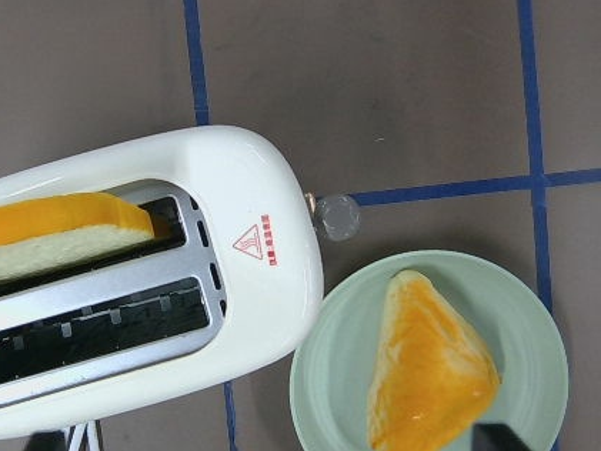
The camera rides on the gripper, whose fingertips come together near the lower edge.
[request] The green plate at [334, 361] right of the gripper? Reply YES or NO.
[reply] YES.
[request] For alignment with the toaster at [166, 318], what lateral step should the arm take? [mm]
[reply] 38 to the left
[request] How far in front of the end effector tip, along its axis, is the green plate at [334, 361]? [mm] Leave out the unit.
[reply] 326
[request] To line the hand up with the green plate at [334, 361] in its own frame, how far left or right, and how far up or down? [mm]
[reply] 75 to the right, 92 down
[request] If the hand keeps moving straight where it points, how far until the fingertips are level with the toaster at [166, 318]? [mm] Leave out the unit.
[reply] 181
